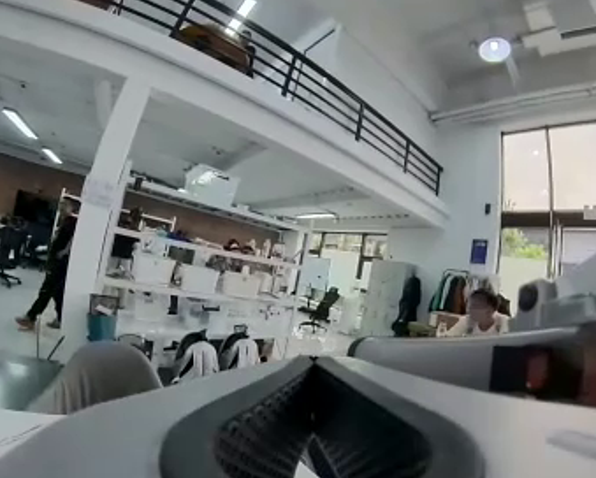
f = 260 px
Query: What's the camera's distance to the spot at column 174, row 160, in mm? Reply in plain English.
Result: In camera coordinates, the spot at column 174, row 160 has a depth of 4498 mm.
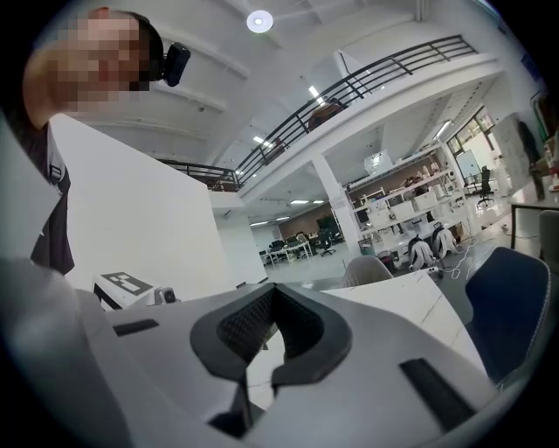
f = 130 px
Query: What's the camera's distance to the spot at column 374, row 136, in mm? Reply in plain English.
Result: In camera coordinates, the spot at column 374, row 136 has a depth of 2380 mm.
